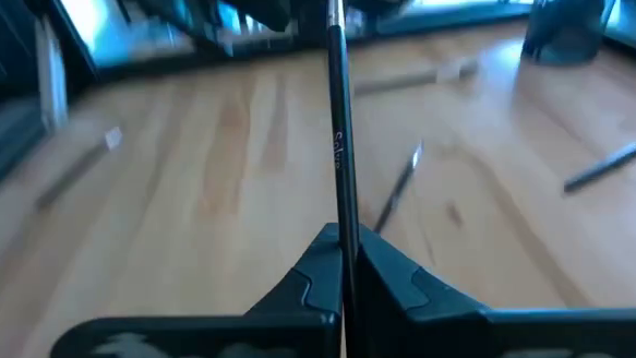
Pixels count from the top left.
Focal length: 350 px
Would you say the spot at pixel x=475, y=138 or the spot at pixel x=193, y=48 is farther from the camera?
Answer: the spot at pixel x=193, y=48
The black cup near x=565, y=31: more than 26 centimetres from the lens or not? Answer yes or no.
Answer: yes
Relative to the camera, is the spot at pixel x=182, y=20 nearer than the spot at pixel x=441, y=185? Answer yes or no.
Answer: no
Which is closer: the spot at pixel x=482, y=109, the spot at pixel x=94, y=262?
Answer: the spot at pixel x=94, y=262
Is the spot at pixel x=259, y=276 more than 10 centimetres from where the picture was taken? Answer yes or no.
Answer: yes
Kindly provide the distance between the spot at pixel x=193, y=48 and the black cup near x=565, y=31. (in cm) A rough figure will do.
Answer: 52 centimetres
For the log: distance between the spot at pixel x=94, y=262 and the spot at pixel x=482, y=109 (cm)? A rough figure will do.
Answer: 40 centimetres
